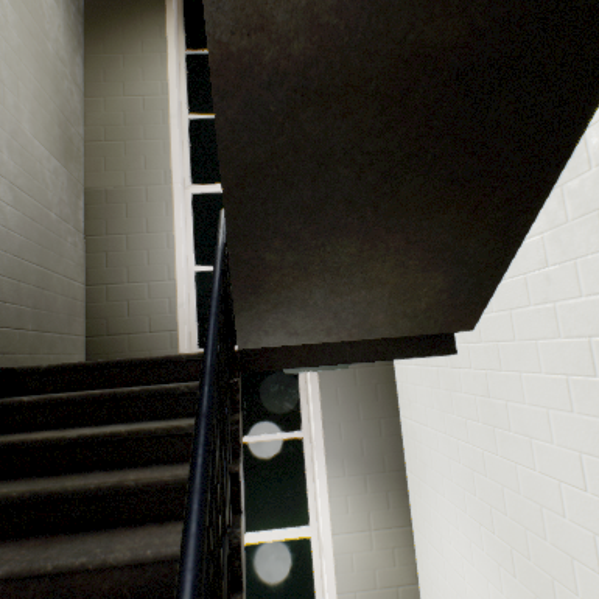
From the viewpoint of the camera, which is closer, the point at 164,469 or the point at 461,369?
the point at 164,469

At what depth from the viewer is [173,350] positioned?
4890 mm

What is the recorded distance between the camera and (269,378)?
5.13 m

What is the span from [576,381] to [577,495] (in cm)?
52

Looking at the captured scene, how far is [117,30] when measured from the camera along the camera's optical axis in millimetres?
5183

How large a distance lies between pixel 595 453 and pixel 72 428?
2.51m

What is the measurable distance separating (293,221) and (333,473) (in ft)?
11.0

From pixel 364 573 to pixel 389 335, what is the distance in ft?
9.38

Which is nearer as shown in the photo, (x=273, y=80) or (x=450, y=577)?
(x=273, y=80)

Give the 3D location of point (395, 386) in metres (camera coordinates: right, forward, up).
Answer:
(0.96, 5.06, -0.85)

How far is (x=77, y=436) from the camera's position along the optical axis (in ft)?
7.99

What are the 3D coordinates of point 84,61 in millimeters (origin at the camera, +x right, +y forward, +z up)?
(-2300, 5109, 2553)

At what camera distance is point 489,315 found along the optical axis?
9.82ft

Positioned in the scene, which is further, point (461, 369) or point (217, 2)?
point (461, 369)

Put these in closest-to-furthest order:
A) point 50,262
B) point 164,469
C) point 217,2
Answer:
point 217,2, point 164,469, point 50,262

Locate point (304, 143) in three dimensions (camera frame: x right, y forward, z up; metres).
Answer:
(0.02, 1.90, 0.61)

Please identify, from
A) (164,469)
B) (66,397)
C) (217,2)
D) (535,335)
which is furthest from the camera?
(66,397)

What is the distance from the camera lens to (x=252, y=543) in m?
4.96

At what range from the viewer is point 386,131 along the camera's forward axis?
190 cm

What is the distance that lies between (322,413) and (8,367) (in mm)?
2862

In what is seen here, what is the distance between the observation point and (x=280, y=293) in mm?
2665

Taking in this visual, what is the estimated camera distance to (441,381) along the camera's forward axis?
12.7ft

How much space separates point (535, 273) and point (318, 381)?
9.32 feet
